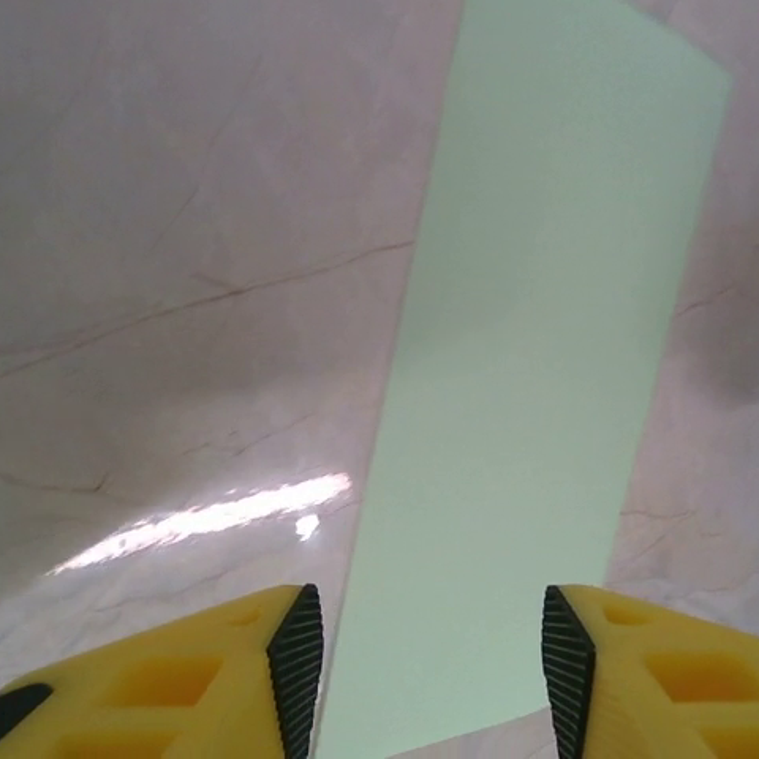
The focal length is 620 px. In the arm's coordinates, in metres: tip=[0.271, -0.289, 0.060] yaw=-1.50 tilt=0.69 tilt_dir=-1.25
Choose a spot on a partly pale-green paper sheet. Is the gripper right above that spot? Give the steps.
Partly pale-green paper sheet: at (584, 111)
Going straight down, the gripper lands at: (295, 509)
Gap right in the image ≈ 0.078 m
Gap up in the image ≈ 0.079 m
Image right, in the arm's axes = (cos(yaw), sin(yaw)) = (cos(-1.50), sin(-1.50)) = (0.071, -0.997)
Image up, in the arm's axes = (-sin(yaw), cos(yaw)) = (0.997, 0.071)
Move = gap right * image right + gap up * image up = 0.078 * (0.071, -0.997) + 0.079 * (0.997, 0.071) = (0.084, -0.072) m
Target = tip + move = (0.271, -0.289) + (0.084, -0.072) = (0.355, -0.361) m
Length of the move = sqrt(0.084^2 + (-0.072)^2) = 0.111 m
Lined up (within 0.02 m)? 0.111 >= 0.02, so no
